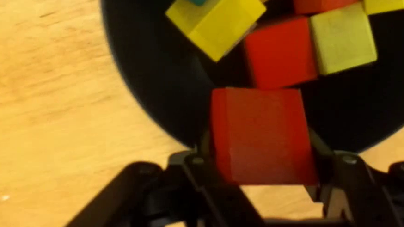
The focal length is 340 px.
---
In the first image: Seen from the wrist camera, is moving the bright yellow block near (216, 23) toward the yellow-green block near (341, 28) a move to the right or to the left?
right
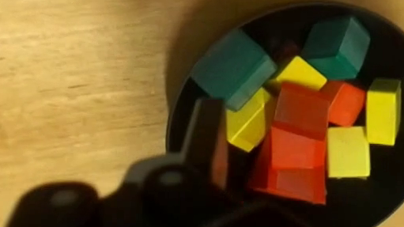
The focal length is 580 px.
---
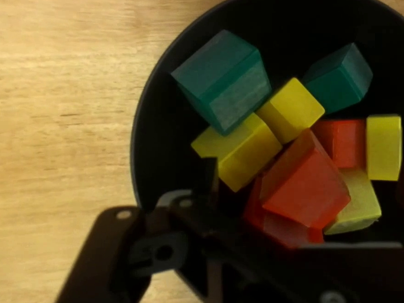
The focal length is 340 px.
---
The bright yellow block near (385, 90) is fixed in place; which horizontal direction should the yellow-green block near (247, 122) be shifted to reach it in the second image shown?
right
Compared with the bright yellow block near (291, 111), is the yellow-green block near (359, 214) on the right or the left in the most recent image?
right
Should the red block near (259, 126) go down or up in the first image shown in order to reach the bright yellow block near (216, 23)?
up
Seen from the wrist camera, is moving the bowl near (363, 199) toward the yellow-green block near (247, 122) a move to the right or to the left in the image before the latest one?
left
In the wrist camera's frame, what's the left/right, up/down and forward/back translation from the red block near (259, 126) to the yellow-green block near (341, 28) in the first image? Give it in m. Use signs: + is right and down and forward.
(0.051, -0.052, 0.037)
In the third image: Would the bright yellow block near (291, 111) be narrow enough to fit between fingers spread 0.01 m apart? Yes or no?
no
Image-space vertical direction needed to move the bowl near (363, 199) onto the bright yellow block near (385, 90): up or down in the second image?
up
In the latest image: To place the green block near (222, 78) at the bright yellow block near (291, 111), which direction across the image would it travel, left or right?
right
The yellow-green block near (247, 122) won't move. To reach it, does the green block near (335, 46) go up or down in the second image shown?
down
